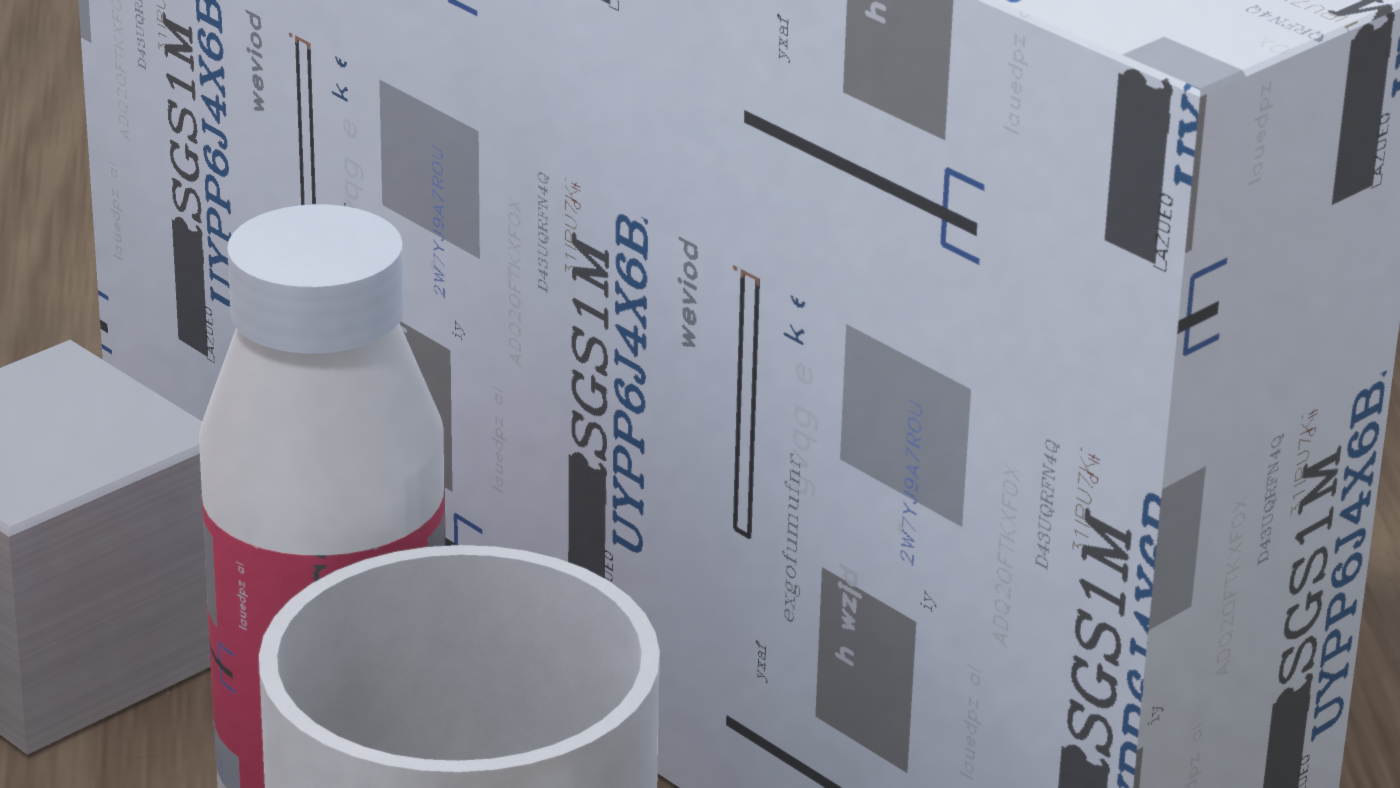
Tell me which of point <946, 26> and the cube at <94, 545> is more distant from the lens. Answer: The cube at <94, 545>, it's more distant.
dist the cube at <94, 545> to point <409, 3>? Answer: That's roughly 12.0 centimeters.
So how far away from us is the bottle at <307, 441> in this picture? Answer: 65.8 centimeters or so.
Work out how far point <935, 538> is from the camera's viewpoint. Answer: It's 64.9 centimeters away.
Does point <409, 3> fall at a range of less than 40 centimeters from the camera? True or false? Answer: false
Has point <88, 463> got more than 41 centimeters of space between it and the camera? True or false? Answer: true
